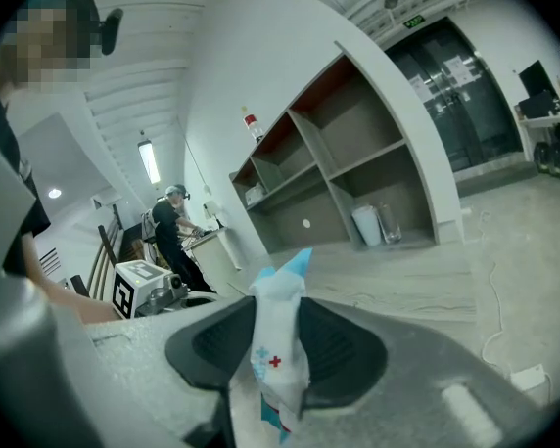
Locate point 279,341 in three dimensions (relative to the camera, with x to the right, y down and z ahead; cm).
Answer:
(0.0, 8.5, 8.9)

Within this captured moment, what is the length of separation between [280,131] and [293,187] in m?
0.26

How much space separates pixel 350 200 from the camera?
1.689 feet

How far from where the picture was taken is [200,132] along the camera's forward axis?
1.26 metres

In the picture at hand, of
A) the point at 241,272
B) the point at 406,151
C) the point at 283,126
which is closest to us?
the point at 406,151

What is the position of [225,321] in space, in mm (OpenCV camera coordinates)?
(-28, 51, 66)

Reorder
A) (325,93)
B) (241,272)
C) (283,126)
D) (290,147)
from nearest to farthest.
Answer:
(325,93), (283,126), (290,147), (241,272)

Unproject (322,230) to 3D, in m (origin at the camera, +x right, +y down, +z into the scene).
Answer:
(0.214, 0.032, 0.722)

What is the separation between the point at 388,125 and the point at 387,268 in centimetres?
41.4

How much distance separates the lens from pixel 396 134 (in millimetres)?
331

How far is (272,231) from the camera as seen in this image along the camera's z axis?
100.6 centimetres

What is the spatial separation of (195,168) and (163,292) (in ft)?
6.95

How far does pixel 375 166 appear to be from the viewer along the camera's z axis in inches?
16.92

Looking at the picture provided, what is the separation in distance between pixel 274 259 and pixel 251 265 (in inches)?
7.57

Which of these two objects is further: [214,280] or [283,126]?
[214,280]

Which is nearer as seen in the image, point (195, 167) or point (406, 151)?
point (406, 151)

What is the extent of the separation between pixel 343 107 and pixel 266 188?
0.47m

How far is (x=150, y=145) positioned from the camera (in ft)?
4.73

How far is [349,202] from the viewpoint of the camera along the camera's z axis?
1.647 ft

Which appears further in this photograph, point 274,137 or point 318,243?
point 318,243

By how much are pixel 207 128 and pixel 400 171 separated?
147.0 centimetres

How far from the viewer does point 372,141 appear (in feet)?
1.29

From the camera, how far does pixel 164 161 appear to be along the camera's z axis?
237.9 centimetres
